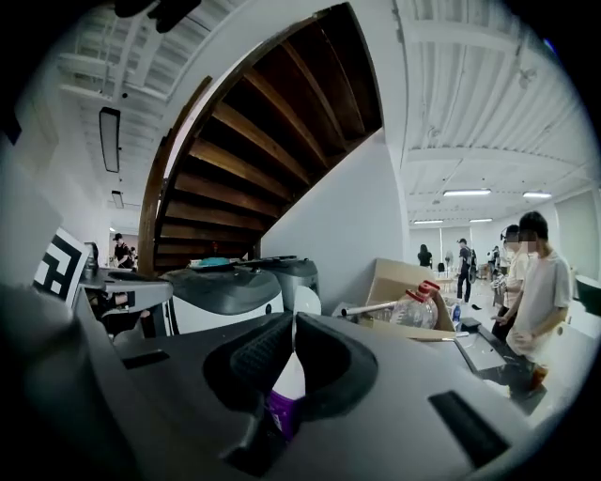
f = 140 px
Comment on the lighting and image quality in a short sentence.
The room is brightly lit, but the image is slightly soft, with strong fisheye distortion and dark corners.

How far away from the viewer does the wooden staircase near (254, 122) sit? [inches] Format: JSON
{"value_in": 31.4}

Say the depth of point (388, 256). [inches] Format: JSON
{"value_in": 47.7}

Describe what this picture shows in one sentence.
A fisheye view shows a dark gripper over a grey surface holding something white and purple, with a wooden staircase overhead, an open cardboard box with clear red-capped bottles, and several people in a bright white room.

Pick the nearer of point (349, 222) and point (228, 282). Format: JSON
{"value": "point (228, 282)"}

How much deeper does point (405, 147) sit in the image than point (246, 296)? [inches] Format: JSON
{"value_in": 30.2}

